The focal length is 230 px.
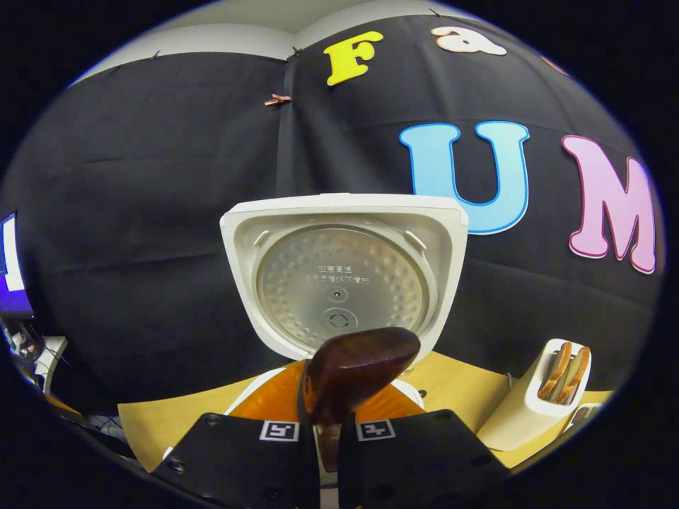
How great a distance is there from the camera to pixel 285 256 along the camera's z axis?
8.45 inches

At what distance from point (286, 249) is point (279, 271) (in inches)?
1.23

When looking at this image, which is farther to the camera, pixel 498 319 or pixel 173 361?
pixel 173 361

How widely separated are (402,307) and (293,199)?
6.28 inches

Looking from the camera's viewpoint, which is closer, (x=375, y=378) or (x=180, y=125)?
(x=375, y=378)

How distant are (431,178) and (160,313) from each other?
1.074m

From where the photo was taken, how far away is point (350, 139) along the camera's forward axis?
0.595 m

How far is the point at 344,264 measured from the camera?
20.9 centimetres

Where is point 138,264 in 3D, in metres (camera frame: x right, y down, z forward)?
(-0.757, 0.035, 0.610)

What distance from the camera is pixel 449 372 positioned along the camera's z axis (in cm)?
37.9

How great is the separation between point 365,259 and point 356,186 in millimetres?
478

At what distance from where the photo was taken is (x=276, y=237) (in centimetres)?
20.2

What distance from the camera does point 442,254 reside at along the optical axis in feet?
0.600

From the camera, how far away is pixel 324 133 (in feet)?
2.066

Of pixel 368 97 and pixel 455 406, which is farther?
pixel 368 97

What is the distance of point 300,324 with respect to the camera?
0.847ft

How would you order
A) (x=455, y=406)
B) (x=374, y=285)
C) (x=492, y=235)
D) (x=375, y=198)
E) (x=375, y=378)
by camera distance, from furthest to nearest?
(x=492, y=235)
(x=455, y=406)
(x=374, y=285)
(x=375, y=198)
(x=375, y=378)

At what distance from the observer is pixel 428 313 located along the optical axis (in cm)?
20.9

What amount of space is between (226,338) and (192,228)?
62.1 cm

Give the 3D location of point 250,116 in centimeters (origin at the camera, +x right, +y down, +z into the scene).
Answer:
(-35.6, -65.8, 73.0)

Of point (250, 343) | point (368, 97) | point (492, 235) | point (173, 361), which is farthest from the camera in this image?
point (250, 343)

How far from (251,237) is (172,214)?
2.408ft

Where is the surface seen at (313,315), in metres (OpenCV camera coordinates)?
(-0.029, 0.078, 0.247)
